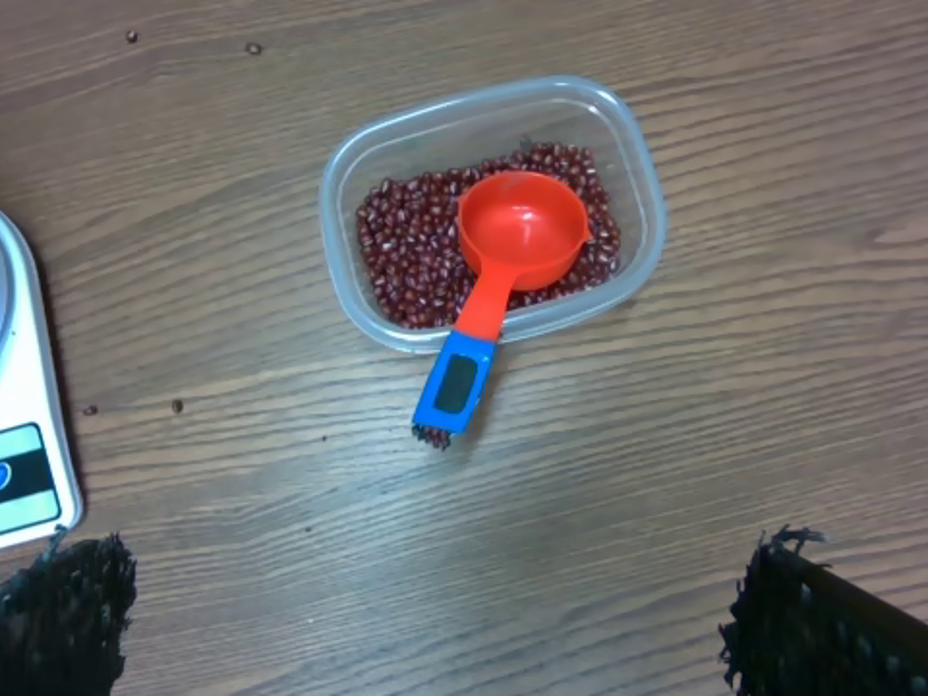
**Robot, how far up or down in your own frame do you need to shift to line up with the bowl at 470,126?
A. up: 1.6 in
B. down: 1.6 in**
A

**For the bowl at 470,126, what's the left/right correction for the gripper?**
Right: 0.5 in

**Along the approach direction, how far is the bowl at 470,126 past the fingertips?
A. 34.0 in
B. 18.8 in
C. 10.4 in**
C

**distance left right from fingers to the orange scoop at 521,211?
A. left: 1.6 in
B. right: 1.6 in**
B

